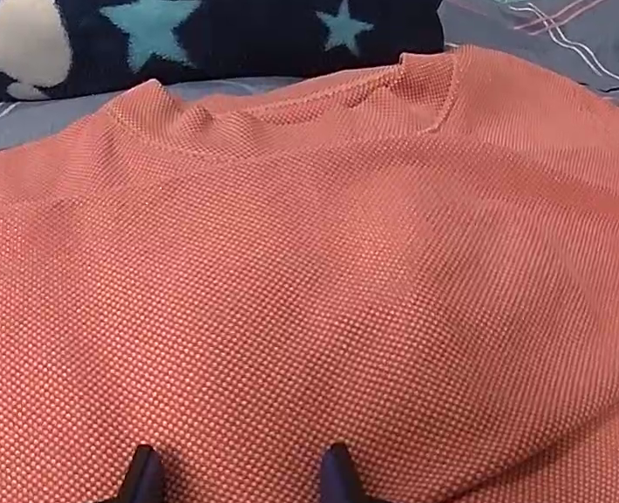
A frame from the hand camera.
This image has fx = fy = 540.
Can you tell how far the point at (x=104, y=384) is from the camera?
It's 11.5 centimetres away.
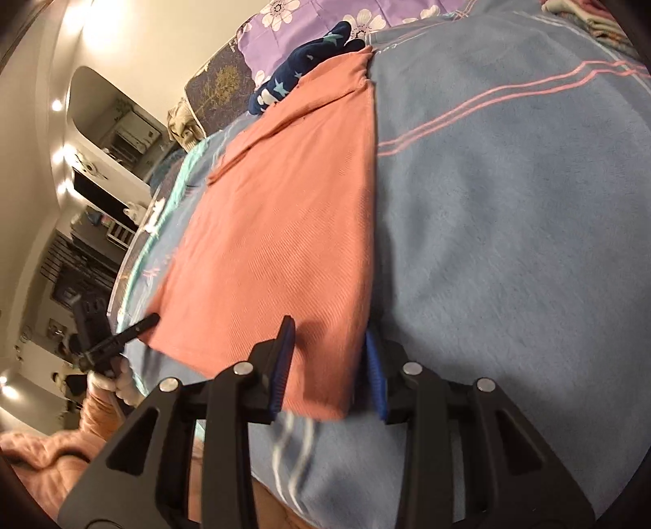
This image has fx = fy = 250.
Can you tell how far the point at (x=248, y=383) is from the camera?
It's 7.1 centimetres away.
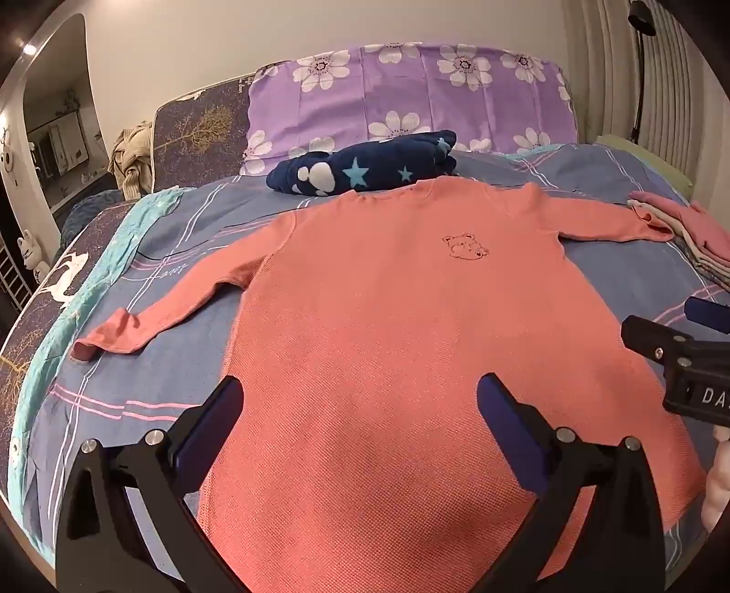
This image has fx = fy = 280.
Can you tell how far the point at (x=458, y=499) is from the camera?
It's 12.6 centimetres away.
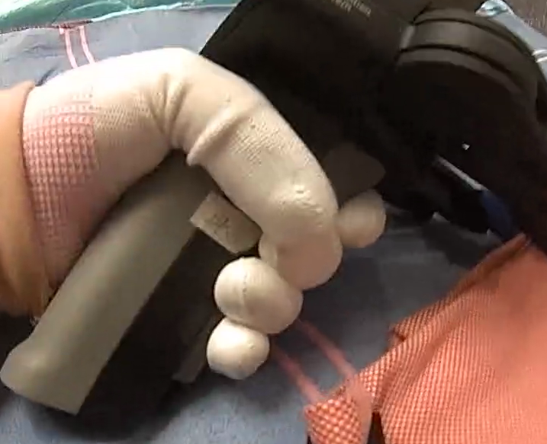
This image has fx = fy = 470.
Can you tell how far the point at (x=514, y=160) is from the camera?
It's 12.6 centimetres away.
